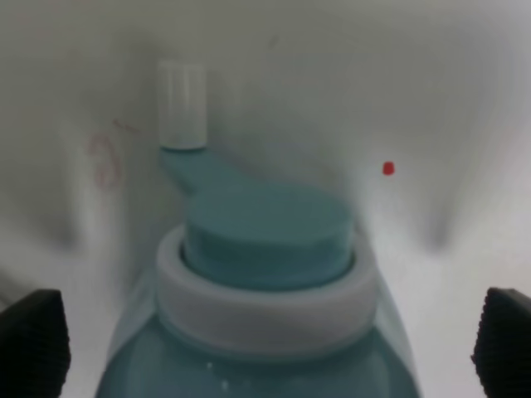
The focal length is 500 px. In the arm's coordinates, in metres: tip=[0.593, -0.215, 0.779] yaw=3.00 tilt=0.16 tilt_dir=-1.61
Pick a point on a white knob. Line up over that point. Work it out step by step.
White knob: at (181, 103)
Going straight down, the gripper lands at: (273, 273)
Error right in the image: about -0.025 m
Error up in the image: about 0.050 m
Image right, in the arm's axes = (cos(yaw), sin(yaw)) = (cos(3.00), sin(3.00)) = (-0.990, 0.141)
Image up, in the arm's axes = (-sin(yaw), cos(yaw)) = (-0.141, -0.990)
Move = error right * image right + error up * image up = -0.025 * (-0.990, 0.141) + 0.050 * (-0.141, -0.990) = (0.018, -0.053) m
Target = tip + move = (0.593, -0.215) + (0.018, -0.053) = (0.611, -0.268) m
Length of the move = sqrt(0.018^2 + (-0.053)^2) = 0.056 m
Lined up before the move (within 0.02 m)? 0.056 >= 0.02, so no
